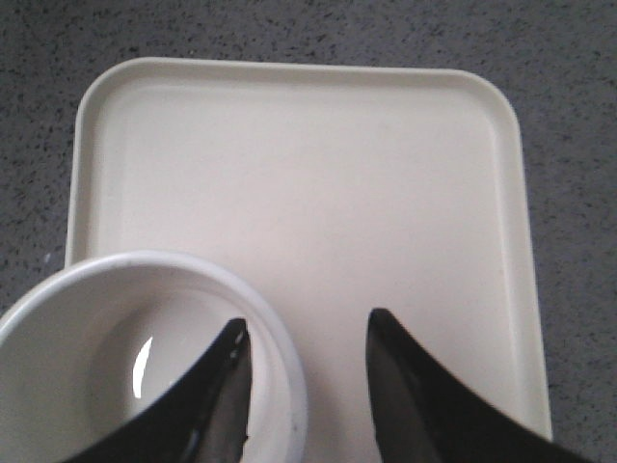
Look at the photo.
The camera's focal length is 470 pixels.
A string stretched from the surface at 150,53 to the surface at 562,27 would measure 9 in.
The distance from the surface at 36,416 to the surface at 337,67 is 8 in.
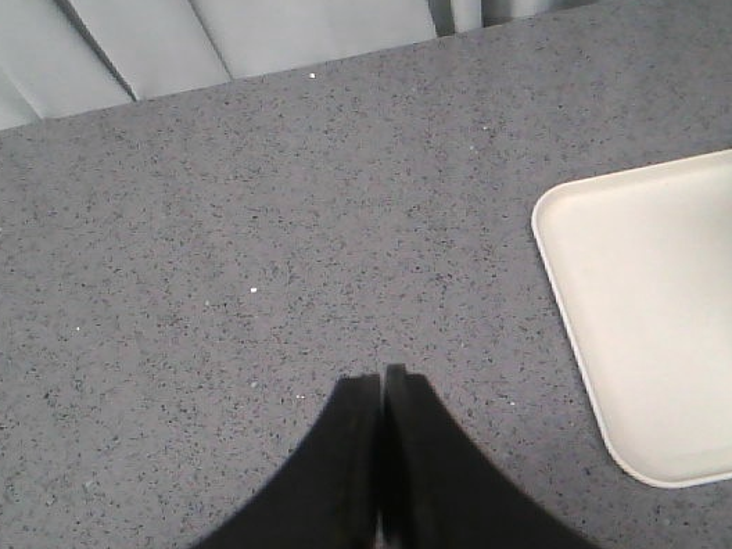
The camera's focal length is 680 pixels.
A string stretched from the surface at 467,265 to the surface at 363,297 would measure 3 in.
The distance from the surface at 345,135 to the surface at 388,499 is 19 in.
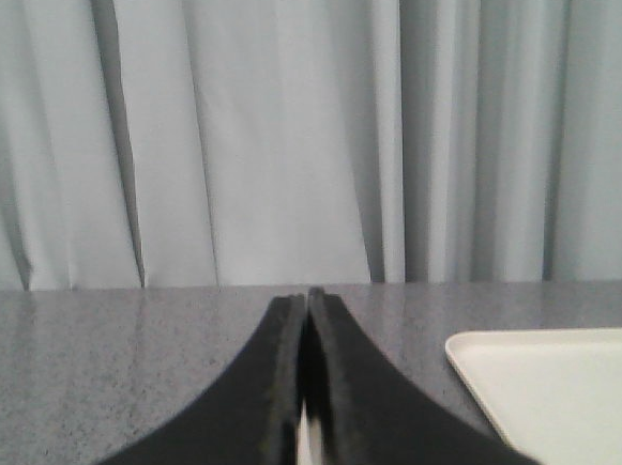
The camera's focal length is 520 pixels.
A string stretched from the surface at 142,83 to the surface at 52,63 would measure 4 in.
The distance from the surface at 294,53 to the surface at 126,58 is 7 in.
